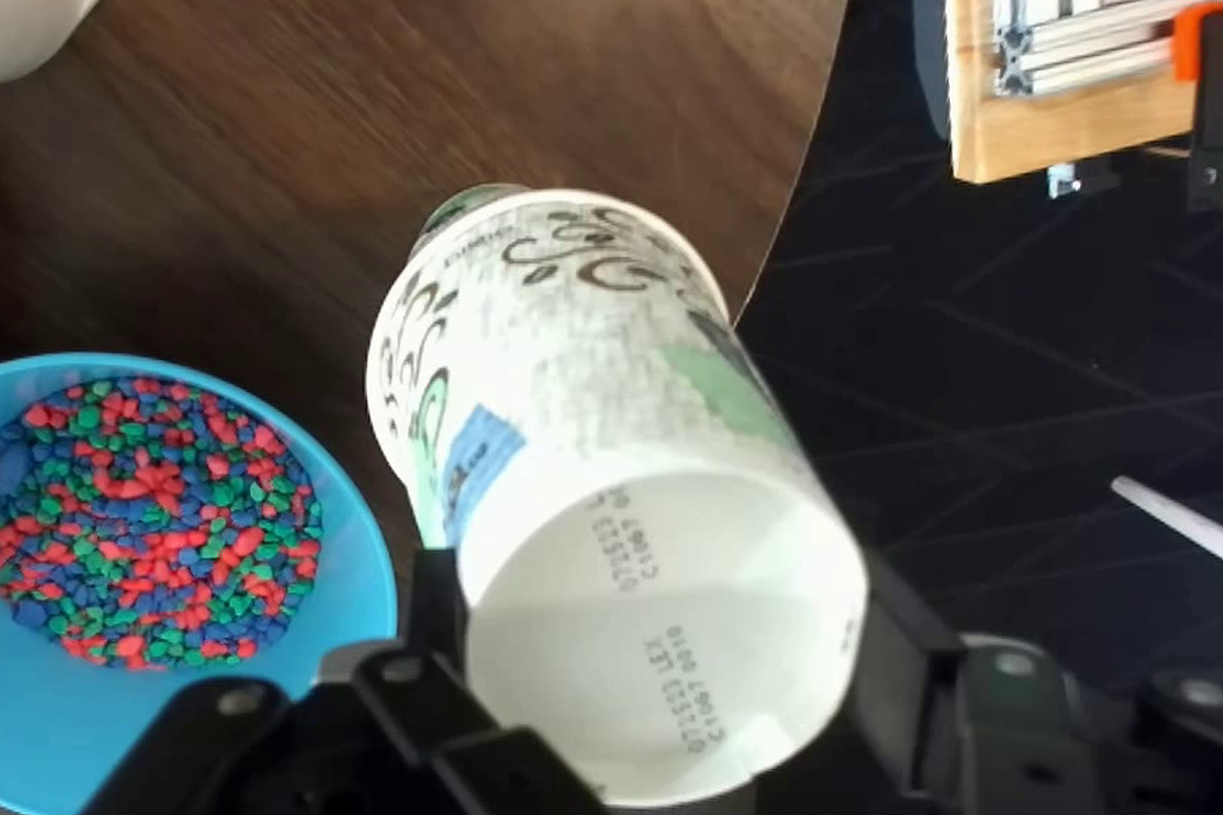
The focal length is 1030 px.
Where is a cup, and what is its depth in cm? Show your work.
Position in the image: (580, 426)
Edge pixels: (458, 565), (771, 397)
Apparent span = sqrt((771 - 458)**2 + (565 - 397)**2) = 355 px
True span ~ 5.6 cm
Depth = focal length * true span / apparent span = 1030 * 5.6 / 355 = 16.2 cm
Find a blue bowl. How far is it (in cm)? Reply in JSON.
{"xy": [13, 716], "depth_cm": 36.1}
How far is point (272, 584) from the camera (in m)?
0.383
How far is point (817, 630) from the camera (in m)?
0.152
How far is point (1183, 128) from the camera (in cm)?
59.6
